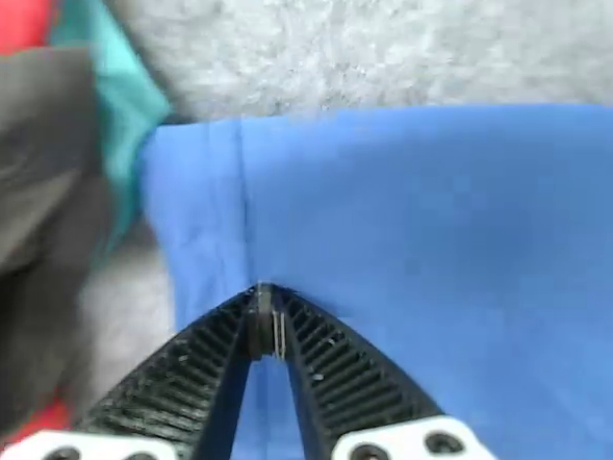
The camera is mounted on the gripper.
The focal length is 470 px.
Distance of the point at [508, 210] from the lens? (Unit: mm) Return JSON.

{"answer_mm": 115}

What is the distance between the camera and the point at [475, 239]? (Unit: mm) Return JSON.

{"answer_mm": 117}

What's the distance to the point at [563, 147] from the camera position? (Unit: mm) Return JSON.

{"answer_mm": 110}

